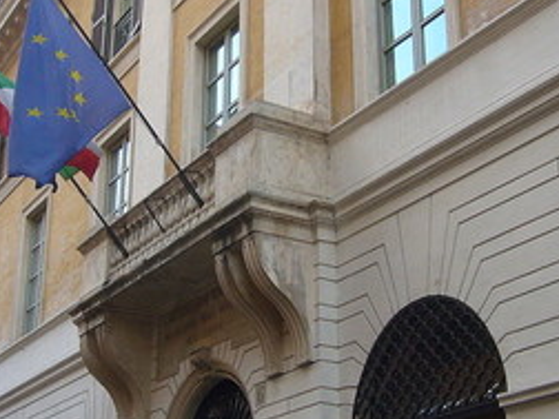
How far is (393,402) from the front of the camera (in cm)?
982

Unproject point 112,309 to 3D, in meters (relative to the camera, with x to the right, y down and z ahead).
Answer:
(-2.02, 1.20, 13.30)

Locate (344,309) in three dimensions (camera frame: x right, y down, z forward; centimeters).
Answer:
(62, 96, 1062)

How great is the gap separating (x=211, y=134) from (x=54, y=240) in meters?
5.30

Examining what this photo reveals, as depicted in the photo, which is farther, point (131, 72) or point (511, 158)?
point (131, 72)

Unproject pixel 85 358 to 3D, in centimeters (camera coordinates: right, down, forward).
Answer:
(-242, 185, 1371)

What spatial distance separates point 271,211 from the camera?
10613mm

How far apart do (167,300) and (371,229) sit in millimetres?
3554

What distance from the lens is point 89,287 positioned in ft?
46.5

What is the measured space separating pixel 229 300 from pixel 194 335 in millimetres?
1679

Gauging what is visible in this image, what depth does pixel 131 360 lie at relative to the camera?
44.4 feet

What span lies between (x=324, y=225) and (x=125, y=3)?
8.32 m

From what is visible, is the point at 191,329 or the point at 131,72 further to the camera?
the point at 131,72

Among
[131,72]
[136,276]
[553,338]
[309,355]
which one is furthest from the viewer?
[131,72]

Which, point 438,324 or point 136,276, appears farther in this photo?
point 136,276

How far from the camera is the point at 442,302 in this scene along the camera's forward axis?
9481 mm

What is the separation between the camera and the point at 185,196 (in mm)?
12200

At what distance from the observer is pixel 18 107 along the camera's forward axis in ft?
42.0

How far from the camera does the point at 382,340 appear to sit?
33.0 ft

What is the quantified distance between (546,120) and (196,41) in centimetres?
677

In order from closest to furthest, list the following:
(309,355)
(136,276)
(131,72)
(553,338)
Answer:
1. (553,338)
2. (309,355)
3. (136,276)
4. (131,72)

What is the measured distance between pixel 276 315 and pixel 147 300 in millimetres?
2822

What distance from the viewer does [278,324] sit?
427 inches
